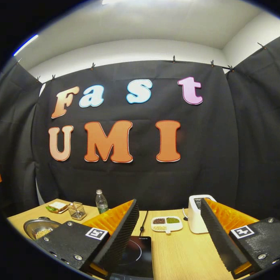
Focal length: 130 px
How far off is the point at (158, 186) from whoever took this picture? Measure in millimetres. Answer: 867 millimeters
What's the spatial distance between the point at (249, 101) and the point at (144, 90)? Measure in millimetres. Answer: 851 millimeters
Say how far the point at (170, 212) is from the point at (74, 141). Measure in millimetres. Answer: 933 millimeters
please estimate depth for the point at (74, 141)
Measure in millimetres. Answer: 967 millimeters
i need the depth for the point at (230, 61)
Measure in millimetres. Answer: 906 millimeters
